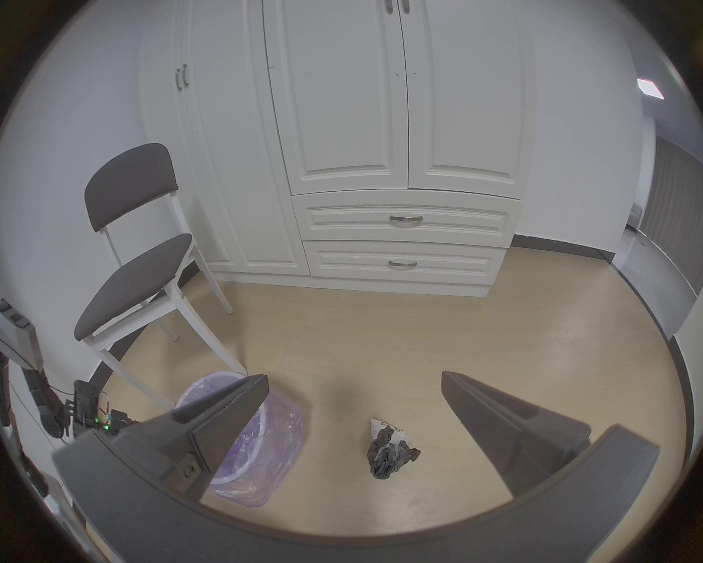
Measured in 3D, the distance from pixel [406, 356] to pixel [328, 421] is 12.5 inches.
In the depth comparison of pixel [367, 229] and pixel [328, 421], the closer one is pixel [328, 421].
Seen from the camera, pixel [452, 238] lies at a depth of 23.9 inches.
The 3D distance between pixel [443, 163] and pixel [452, 238] comes to 9.8 inches.
The Euclidean distance from pixel [278, 217] to pixel [367, 229] measures 13.8 inches.
The depth of pixel [278, 217] is 27.4 inches.
The depth of pixel [310, 297] is 34.4 inches.
